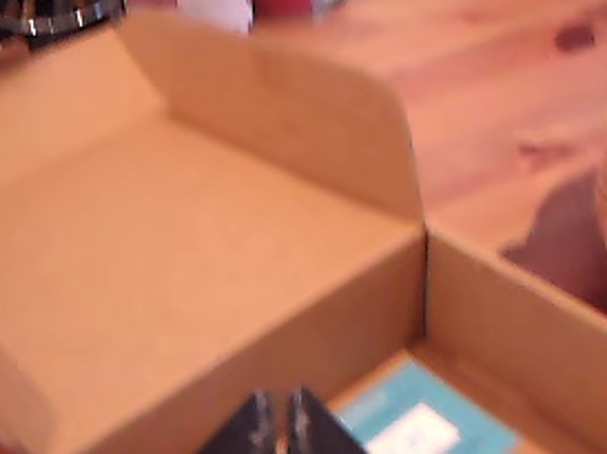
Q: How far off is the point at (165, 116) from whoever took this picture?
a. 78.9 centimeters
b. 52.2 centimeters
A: b. 52.2 centimeters
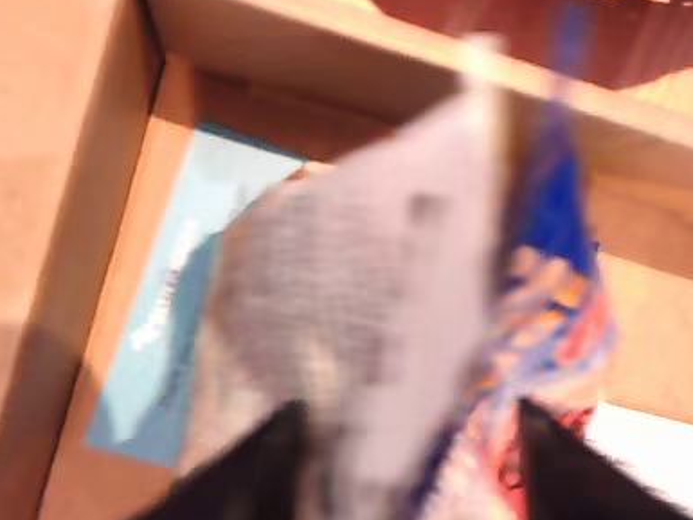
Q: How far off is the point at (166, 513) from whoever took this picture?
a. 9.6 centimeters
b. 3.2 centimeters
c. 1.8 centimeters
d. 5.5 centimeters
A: a. 9.6 centimeters
